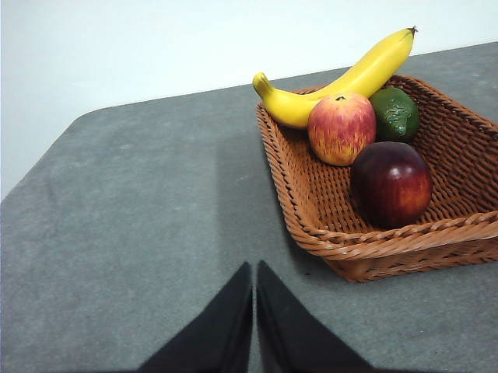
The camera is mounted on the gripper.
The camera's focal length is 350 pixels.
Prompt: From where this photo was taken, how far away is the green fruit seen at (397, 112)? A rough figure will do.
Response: That's 37 centimeters.

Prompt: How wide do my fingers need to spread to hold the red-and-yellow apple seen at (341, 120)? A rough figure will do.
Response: 7 centimeters wide.

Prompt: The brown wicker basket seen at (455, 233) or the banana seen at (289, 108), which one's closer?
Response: I'd say the brown wicker basket.

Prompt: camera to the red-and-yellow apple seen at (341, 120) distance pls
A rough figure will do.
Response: Estimated at 34 centimeters.

